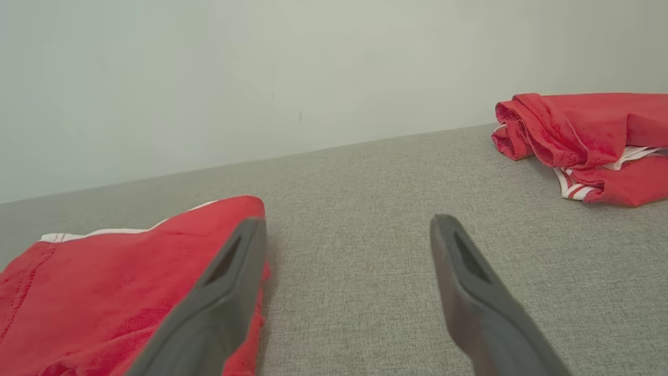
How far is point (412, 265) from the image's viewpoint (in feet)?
0.858

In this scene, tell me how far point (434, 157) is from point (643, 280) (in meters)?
0.216

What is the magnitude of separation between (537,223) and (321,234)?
15.4 cm

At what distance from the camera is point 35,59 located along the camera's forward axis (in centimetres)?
64.7

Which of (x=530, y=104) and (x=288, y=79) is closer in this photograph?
(x=530, y=104)

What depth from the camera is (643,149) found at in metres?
0.294

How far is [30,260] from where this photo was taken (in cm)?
26.7

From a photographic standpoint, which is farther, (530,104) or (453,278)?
(530,104)

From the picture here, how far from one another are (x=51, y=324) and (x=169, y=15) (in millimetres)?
501

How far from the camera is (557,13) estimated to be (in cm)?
55.7

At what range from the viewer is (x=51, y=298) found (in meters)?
0.238

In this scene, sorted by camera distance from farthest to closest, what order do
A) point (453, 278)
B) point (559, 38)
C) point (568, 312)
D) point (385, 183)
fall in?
1. point (559, 38)
2. point (385, 183)
3. point (568, 312)
4. point (453, 278)

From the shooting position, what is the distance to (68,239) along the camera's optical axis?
0.927 feet

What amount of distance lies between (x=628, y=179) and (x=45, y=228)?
0.510 metres

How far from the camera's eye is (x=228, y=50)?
61.9 centimetres

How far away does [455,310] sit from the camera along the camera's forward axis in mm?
85

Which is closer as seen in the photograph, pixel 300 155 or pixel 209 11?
pixel 300 155

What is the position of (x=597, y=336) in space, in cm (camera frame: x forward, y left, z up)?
(19.0, -13.1, -7.4)

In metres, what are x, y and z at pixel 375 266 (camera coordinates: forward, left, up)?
(0.267, -0.028, -0.052)

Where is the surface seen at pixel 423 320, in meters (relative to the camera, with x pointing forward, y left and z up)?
(0.221, -0.050, -0.074)

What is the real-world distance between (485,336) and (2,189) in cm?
90.4

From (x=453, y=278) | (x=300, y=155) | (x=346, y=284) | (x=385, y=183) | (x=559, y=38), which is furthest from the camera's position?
(x=559, y=38)

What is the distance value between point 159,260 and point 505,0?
54.2cm
